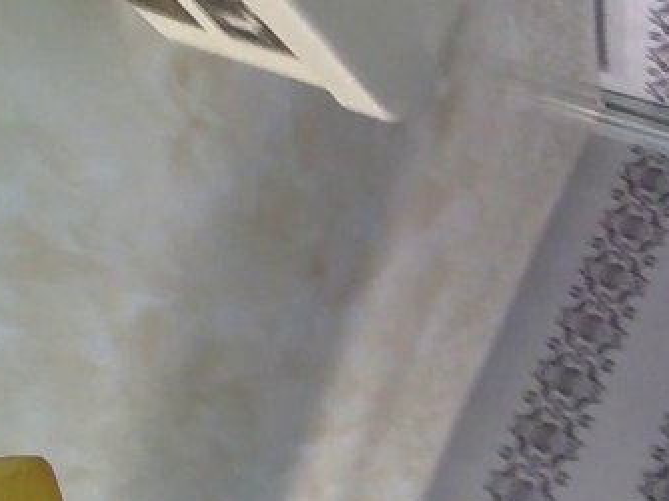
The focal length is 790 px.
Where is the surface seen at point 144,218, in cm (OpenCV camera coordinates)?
(-6.3, -1.1, 27.3)

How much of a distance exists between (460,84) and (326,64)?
0.945ft

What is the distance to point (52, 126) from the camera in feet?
0.748

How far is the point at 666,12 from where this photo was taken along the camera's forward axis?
2.213ft

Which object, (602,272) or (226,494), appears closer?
(226,494)

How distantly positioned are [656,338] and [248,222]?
0.568 metres

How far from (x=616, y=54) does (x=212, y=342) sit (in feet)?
1.968

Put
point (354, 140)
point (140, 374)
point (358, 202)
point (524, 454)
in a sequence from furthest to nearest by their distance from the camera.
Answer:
point (524, 454) → point (358, 202) → point (354, 140) → point (140, 374)

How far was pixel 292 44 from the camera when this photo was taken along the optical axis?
7.29 inches

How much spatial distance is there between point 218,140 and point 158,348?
0.081 meters

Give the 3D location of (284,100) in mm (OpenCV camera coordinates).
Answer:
(-19, -60, 315)

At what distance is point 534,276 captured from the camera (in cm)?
82.1

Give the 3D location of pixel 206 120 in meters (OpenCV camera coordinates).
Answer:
(-0.044, -0.046, 0.281)

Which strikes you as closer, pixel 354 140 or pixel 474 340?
pixel 354 140

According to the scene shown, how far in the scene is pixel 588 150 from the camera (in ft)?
2.790

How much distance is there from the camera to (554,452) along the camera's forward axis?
0.752 meters

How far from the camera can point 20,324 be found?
0.805 feet

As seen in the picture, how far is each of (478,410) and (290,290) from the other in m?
0.469

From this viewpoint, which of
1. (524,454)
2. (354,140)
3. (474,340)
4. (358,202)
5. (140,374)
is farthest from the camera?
(524,454)

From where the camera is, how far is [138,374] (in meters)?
0.302

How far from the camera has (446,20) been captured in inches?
8.43

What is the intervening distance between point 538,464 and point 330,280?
44.4cm

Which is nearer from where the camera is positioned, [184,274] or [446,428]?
[184,274]
